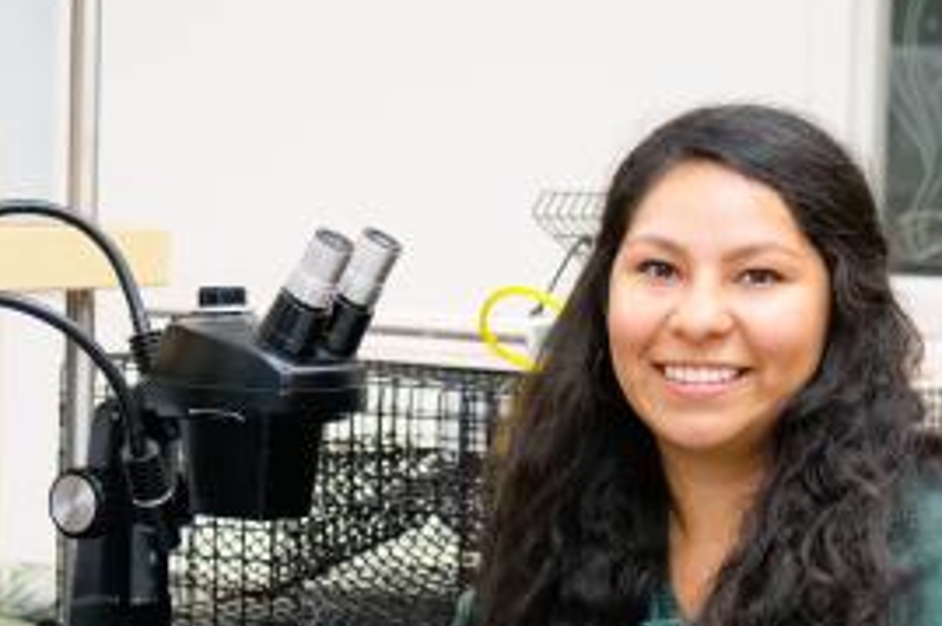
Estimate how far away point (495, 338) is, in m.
2.30
